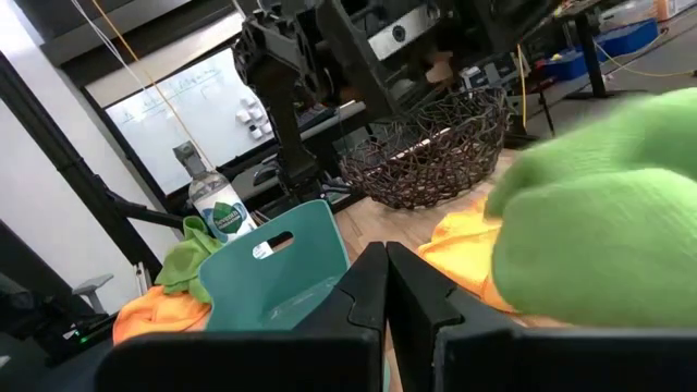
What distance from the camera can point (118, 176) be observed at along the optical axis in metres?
3.140

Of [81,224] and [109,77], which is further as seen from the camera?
[109,77]

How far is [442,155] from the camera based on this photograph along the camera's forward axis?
0.534 metres

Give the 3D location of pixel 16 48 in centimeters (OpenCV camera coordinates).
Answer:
(-268.5, -117.9, 278.5)

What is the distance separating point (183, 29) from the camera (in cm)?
321.9

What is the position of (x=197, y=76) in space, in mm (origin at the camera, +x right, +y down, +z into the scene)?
(-1502, -1148, 3352)

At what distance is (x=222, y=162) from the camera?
11.707ft

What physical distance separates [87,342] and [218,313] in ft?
1.819

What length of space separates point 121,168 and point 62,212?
725 mm

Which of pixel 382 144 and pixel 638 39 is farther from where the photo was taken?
pixel 638 39

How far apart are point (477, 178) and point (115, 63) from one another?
3683 mm

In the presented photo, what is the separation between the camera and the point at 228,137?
139.49 inches

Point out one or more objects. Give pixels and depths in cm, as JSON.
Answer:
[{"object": "bottle", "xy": [221, 207], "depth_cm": 63.0}]

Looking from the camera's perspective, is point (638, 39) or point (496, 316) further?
point (638, 39)

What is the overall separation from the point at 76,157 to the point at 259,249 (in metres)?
0.459

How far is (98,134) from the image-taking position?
3.122 metres

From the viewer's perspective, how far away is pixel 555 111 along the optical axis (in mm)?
3371

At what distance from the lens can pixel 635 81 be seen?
10.231 feet
